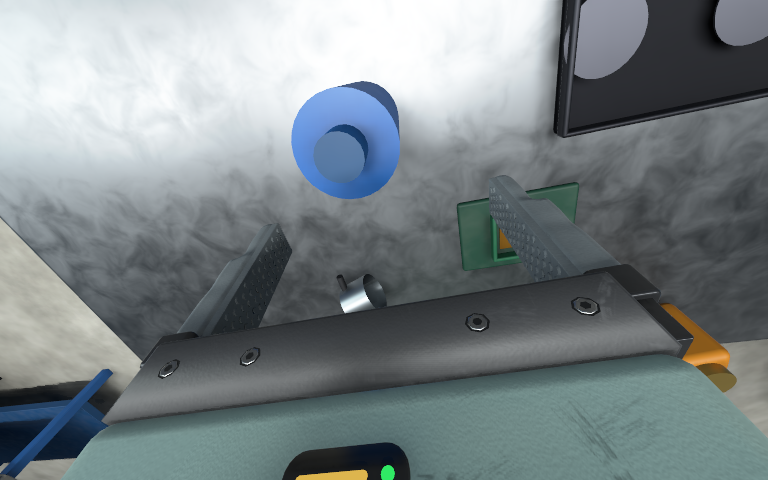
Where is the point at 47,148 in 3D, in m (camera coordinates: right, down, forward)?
(-0.540, -0.147, 0.456)

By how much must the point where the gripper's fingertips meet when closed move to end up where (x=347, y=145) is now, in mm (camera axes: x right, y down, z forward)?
(-28, -63, 74)

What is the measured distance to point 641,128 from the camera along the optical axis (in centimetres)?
40.8

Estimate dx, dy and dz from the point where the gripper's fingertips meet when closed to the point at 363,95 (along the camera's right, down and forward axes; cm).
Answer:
(-1.7, -10.9, 8.7)

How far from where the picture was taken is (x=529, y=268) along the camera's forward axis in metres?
0.11

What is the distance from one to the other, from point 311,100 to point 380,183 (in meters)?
0.09

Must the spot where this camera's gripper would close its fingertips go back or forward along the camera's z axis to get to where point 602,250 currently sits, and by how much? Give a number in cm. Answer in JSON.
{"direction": "back", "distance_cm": 6.9}

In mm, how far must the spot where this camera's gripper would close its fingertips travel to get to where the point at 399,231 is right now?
358

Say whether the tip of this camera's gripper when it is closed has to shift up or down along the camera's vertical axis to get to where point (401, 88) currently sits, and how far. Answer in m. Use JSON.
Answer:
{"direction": "up", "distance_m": 0.198}

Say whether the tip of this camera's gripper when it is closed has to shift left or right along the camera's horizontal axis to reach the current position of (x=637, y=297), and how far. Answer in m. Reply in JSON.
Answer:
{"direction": "right", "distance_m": 0.061}

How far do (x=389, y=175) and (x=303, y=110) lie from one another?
0.309 feet

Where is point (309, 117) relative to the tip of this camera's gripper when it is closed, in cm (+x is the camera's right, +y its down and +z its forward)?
(-6.5, -9.5, 9.7)

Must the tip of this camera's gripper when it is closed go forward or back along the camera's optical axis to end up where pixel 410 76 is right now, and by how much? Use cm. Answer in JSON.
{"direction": "forward", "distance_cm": 23.4}

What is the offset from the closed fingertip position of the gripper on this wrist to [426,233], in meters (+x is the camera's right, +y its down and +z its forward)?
(0.077, 0.000, 0.357)

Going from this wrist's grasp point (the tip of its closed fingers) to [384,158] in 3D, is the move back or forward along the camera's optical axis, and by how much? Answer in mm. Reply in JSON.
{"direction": "forward", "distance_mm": 113}

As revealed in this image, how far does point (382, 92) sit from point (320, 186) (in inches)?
5.56

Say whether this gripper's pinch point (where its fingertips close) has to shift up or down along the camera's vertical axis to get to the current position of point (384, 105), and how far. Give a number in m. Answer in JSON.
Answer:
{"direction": "up", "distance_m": 0.106}

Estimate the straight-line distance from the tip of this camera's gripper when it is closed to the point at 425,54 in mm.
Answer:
324

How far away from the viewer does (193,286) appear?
23.38 inches

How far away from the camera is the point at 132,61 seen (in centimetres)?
39.0
